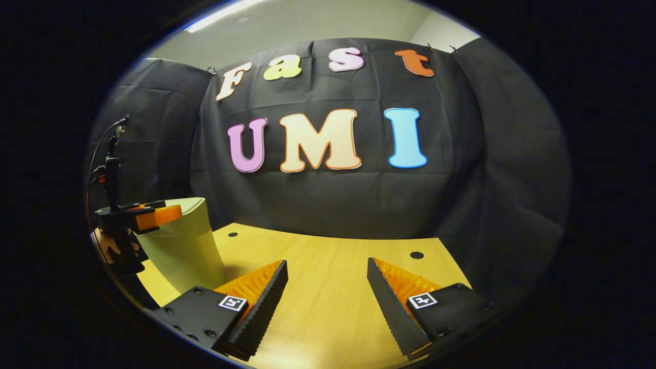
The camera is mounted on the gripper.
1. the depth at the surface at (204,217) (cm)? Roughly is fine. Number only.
36
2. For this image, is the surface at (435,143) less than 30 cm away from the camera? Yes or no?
No
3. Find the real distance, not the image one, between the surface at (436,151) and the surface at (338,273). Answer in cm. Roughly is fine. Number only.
64
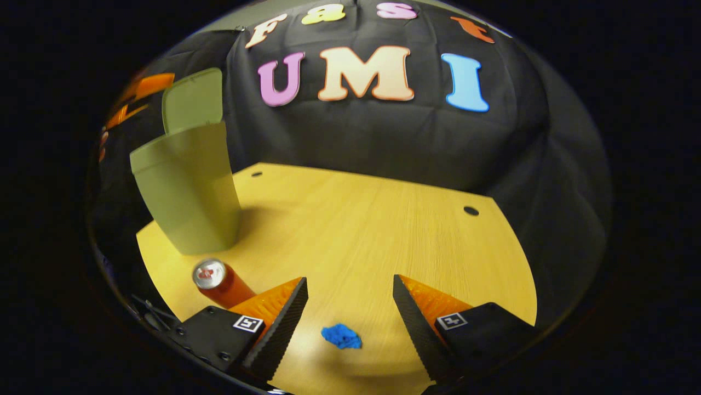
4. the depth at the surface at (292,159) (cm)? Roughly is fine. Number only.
84
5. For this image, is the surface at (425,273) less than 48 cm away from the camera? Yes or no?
Yes
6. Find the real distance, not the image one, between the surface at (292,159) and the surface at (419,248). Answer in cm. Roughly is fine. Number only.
76
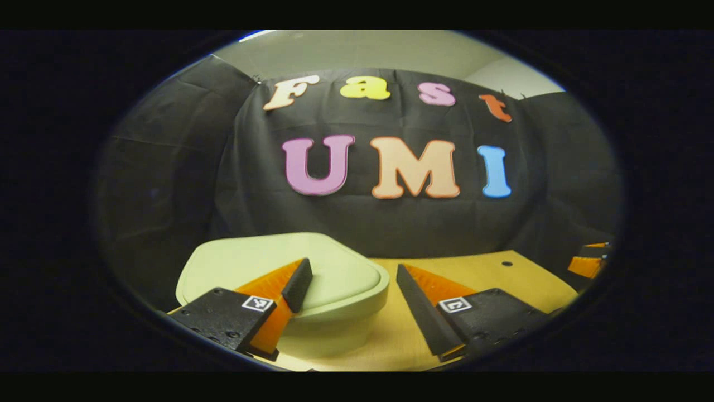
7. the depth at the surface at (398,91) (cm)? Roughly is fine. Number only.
68
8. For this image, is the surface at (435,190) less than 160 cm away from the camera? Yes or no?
Yes
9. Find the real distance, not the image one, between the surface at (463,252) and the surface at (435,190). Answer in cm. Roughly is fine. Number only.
38
